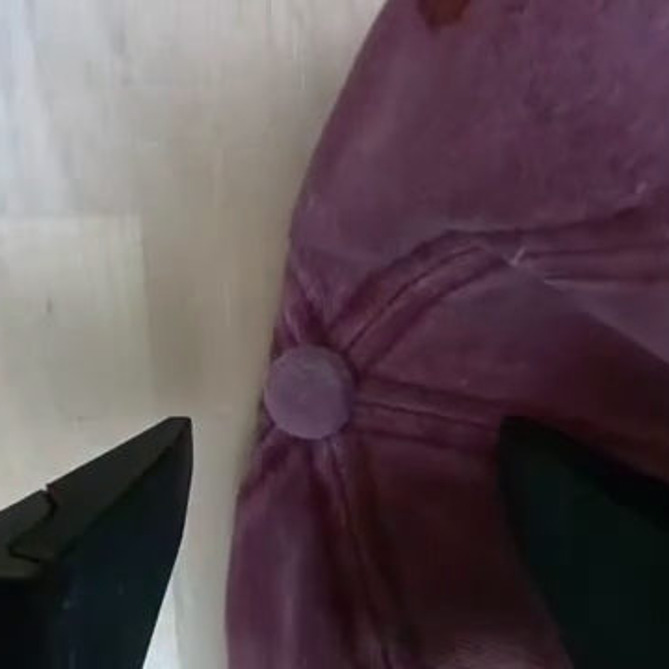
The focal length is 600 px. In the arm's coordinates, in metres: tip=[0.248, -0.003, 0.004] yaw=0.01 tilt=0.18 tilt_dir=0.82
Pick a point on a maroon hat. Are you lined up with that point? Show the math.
Maroon hat: pixel (586, 257)
Where the gripper would land: (351, 444)
Offset right in the picture ~ 0.036 m
Offset up in the picture ~ 0.035 m
Picture right, in the arm's axes = (cos(yaw), sin(yaw)) = (cos(0.01), sin(0.01)) = (1.000, 0.010)
Picture up, in the arm's axes = (-sin(yaw), cos(yaw)) = (-0.010, 1.000)
Move = offset right * picture right + offset up * picture up = 0.036 * (1.000, 0.010) + 0.035 * (-0.010, 1.000) = (0.036, 0.035) m
Goal = tip + move = (0.248, -0.003) + (0.036, 0.035) = (0.284, 0.032) m
Length of the move = sqrt(0.036**2 + 0.035**2) = 0.050 m
Lined up (within 0.02 m)? 0.050 >= 0.02, so no
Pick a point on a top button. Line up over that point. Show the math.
Top button: pixel (311, 381)
Where the gripper would land: (351, 444)
Offset right in the picture ~ -0.008 m
Offset up in the picture ~ 0.012 m
Picture right, in the arm's axes = (cos(yaw), sin(yaw)) = (cos(0.01), sin(0.01)) = (1.000, 0.010)
Picture up, in the arm's axes = (-sin(yaw), cos(yaw)) = (-0.010, 1.000)
Move = offset right * picture right + offset up * picture up = -0.008 * (1.000, 0.010) + 0.012 * (-0.010, 1.000) = (-0.008, 0.012) m
Goal = tip + move = (0.248, -0.003) + (-0.008, 0.012) = (0.240, 0.009) m
Length of the move = sqrt((-0.008)**2 + 0.012**2) = 0.014 m
Lined up before the move (within 0.02 m)? 0.014 < 0.02, so yes
